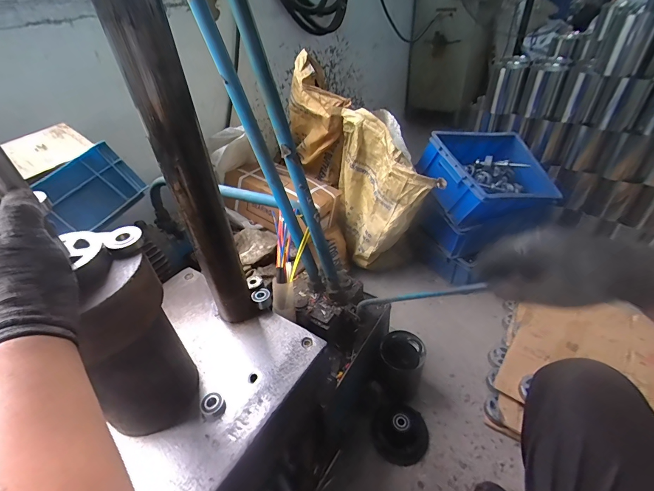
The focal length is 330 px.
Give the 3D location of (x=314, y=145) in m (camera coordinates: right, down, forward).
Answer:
(-0.048, -0.371, 1.222)

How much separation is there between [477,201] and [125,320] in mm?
965

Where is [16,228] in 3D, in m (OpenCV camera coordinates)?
(-0.249, -0.014, 0.264)

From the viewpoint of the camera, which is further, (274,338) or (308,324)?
(308,324)

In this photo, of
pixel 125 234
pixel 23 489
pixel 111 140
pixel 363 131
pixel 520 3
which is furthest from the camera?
pixel 520 3

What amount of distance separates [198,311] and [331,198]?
26.05 inches

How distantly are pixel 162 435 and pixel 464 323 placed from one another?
92.5cm

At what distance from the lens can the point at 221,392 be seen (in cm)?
51.5

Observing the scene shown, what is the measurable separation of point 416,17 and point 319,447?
261.5 cm

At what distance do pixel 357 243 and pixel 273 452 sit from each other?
731 mm

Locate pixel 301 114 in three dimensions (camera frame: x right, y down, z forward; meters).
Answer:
(-0.094, -0.476, 1.200)

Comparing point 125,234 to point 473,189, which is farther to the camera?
point 473,189

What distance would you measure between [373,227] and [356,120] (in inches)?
13.78

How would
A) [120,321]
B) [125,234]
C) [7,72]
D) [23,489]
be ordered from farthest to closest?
1. [7,72]
2. [125,234]
3. [120,321]
4. [23,489]

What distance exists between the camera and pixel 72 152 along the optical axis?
2.120ft

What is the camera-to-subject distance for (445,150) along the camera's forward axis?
3.413ft

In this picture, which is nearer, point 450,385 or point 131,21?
point 131,21

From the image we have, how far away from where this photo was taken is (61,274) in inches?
11.02

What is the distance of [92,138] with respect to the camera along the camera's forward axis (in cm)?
87.4

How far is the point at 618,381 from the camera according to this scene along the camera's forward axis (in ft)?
1.477

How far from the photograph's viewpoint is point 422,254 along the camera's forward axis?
4.295ft

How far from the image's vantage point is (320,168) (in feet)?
4.367

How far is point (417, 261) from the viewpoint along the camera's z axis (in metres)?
1.345
